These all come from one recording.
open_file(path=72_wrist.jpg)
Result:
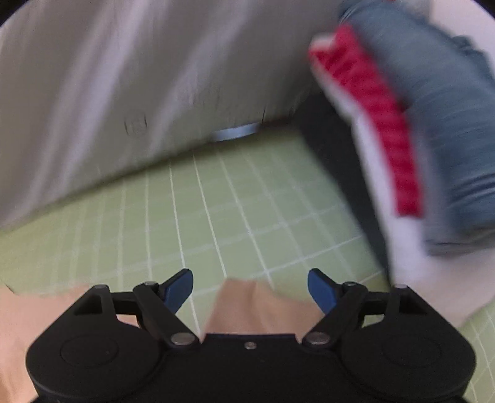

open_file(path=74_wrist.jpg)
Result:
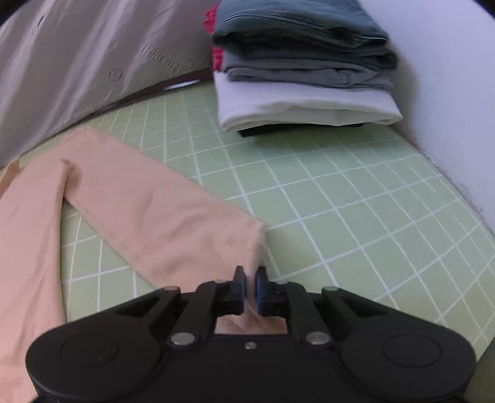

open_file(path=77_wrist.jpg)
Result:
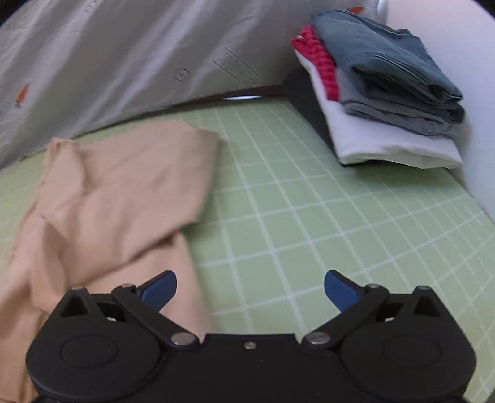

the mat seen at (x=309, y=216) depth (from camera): 23.4 cm
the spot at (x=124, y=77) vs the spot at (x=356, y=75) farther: The spot at (x=124, y=77)
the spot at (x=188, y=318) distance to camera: 15.7 cm
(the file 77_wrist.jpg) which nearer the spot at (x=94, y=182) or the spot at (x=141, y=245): The spot at (x=141, y=245)
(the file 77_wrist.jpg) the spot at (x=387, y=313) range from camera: 7.4 cm
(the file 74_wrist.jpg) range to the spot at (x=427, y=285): 14.9 cm
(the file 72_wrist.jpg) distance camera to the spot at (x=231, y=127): 30.6 cm
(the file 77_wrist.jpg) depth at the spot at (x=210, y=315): 16.0 cm
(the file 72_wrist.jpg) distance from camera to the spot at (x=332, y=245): 23.0 cm
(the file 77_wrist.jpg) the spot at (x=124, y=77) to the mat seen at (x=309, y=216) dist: 45.7 cm
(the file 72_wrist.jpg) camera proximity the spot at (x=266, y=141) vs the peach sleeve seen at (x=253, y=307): The peach sleeve seen at (x=253, y=307)
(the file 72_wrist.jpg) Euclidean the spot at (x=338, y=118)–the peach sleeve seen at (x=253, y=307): 21.6 cm
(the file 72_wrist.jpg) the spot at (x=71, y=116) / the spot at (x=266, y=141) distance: 29.9 cm
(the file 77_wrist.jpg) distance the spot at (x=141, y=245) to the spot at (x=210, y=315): 9.5 cm
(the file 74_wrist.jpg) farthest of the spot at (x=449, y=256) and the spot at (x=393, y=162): The spot at (x=393, y=162)
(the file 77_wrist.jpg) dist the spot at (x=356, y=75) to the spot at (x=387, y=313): 24.3 cm
